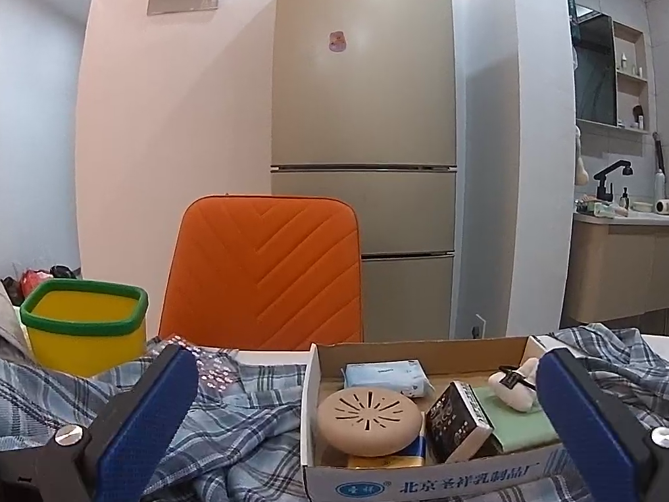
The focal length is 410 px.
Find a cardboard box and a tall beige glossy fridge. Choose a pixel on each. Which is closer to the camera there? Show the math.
Cardboard box: at (448, 361), depth ≈ 41.1 cm
Tall beige glossy fridge: at (364, 129), depth ≈ 106.7 cm
Comparison: 41.1 < 106.7
Closer: cardboard box
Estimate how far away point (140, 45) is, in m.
1.372
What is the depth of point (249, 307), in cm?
67.5
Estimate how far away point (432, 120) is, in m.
1.095
